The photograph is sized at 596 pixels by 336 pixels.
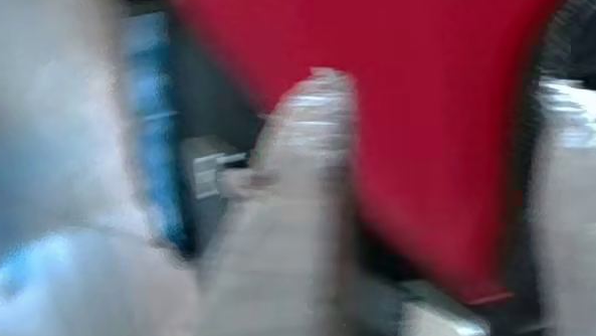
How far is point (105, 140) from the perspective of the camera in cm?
87.7

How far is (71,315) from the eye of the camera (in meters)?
1.251

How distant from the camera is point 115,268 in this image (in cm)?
99.3

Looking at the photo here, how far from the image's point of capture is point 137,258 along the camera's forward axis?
36.01 inches

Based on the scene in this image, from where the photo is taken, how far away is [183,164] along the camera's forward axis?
1.282 ft

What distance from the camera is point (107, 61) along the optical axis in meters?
0.807

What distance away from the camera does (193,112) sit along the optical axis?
365mm
